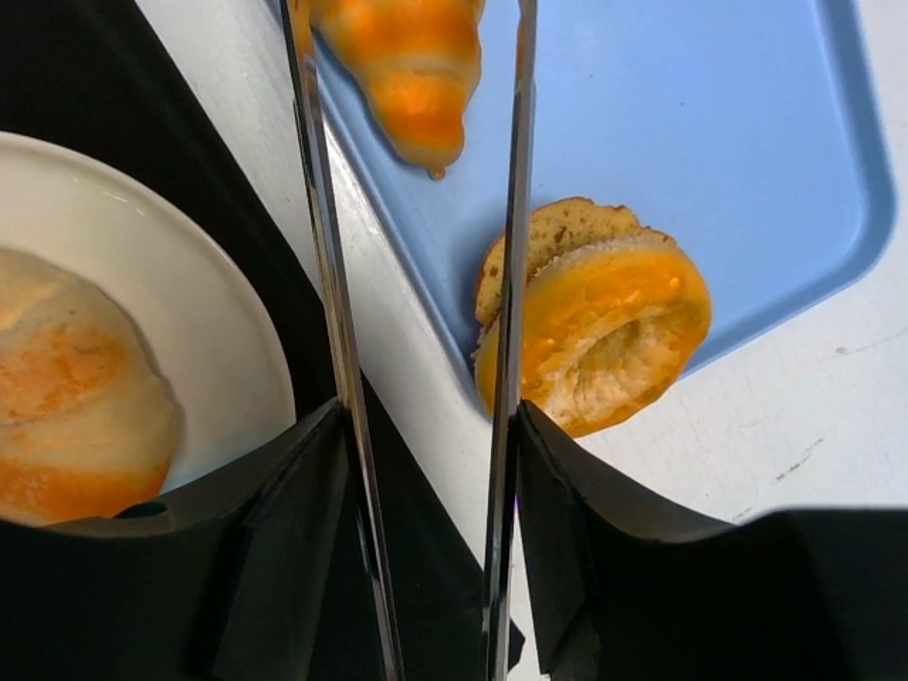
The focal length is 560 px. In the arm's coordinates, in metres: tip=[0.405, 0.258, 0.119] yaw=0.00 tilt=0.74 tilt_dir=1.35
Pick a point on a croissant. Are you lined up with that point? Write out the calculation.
Croissant: pixel (412, 53)
Where the gripper would land if lowered vertically: (395, 349)
Gap right in the image ≈ 0.002 m
Gap up in the image ≈ 0.107 m
Image right, in the arm's axes = (cos(yaw), sin(yaw)) = (cos(0.00), sin(0.00)) = (1.000, 0.000)
Image up, in the arm's axes = (-sin(yaw), cos(yaw)) = (0.000, 1.000)
Move = gap right × image right + gap up × image up = 0.002 × (1.000, 0.000) + 0.107 × (0.000, 1.000) = (0.002, 0.107) m
New position = tip + move = (0.405, 0.258) + (0.002, 0.107) = (0.407, 0.365) m
Length of the move = √(0.002² + 0.107²) = 0.107 m
Lined up (within 0.02 m)? 0.107 ≥ 0.02, so no
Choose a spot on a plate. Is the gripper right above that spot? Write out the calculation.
Plate: pixel (71, 212)
Where the gripper would land if lowered vertically: (395, 349)
Gap right in the image ≈ -0.117 m
Gap up in the image ≈ 0.055 m
Image right, in the arm's axes = (cos(yaw), sin(yaw)) = (cos(0.00), sin(0.00)) = (1.000, 0.000)
Image up, in the arm's axes = (-sin(yaw), cos(yaw)) = (0.000, 1.000)
Move = gap right × image right + gap up × image up = -0.117 × (1.000, 0.000) + 0.055 × (0.000, 1.000) = (-0.117, 0.055) m
New position = tip + move = (0.405, 0.258) + (-0.117, 0.055) = (0.288, 0.313) m
Length of the move = √((-0.117)² + 0.055²) = 0.129 m
Lined up (within 0.02 m)? 0.129 ≥ 0.02, so no
